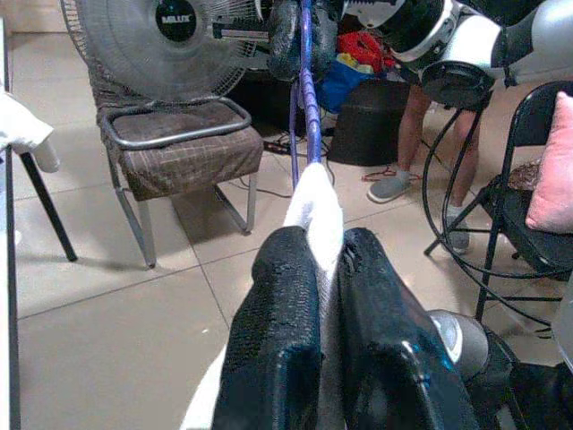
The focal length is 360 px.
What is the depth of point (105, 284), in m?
1.099
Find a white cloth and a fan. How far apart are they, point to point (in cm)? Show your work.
White cloth: at (22, 132), depth ≈ 47.9 cm
Fan: at (158, 47), depth ≈ 90.8 cm
Difference across the image ≈ 32.3 cm
Depth difference = 90.8 − 47.9 = 42.9 cm
Distance = √(difference across the image² + depth difference²) = √(32.3² + 42.9²) = 53.7 cm
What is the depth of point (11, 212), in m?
0.391
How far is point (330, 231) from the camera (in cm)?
8.2
